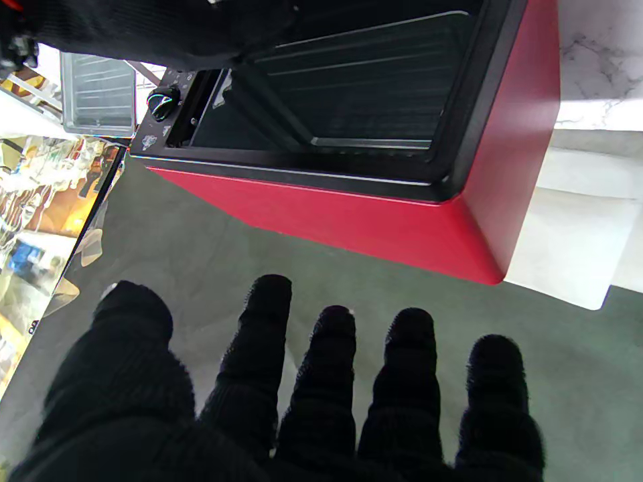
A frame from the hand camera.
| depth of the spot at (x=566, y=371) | 0.474 metres. |
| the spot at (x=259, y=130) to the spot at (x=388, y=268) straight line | 0.334 metres. |
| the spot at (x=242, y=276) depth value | 0.737 metres. |
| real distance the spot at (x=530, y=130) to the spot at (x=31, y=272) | 1.964 metres. |
